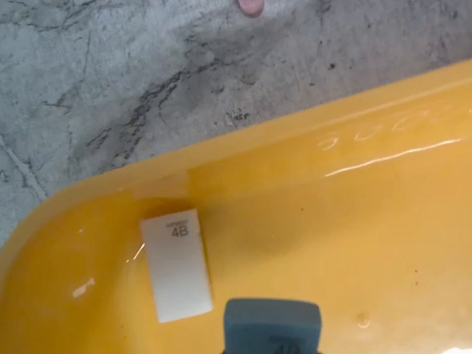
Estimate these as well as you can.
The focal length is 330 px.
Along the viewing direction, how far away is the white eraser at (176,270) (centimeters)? 14.5 cm
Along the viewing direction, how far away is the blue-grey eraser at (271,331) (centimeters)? 7.7 cm
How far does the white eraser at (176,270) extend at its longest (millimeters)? 44 mm
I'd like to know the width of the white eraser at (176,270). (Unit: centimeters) 2.5 cm
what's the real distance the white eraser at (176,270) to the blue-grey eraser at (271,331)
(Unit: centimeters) 7.9 cm
